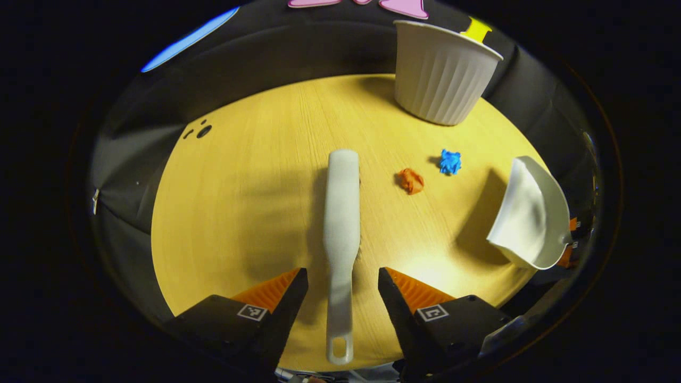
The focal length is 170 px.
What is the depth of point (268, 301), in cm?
8.3
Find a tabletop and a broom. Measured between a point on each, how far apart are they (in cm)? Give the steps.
Tabletop: at (249, 202), depth ≈ 23.1 cm
Broom: at (340, 233), depth ≈ 14.4 cm
Gap in the image plane ≈ 13.9 cm
Depth gap = 23.1 − 14.4 = 8.7 cm
Distance = √(gap in the image plane² + depth gap²) = √(13.9² + 8.7²) = 16.4 cm
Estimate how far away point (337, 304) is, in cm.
11.6
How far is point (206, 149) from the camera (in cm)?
28.9
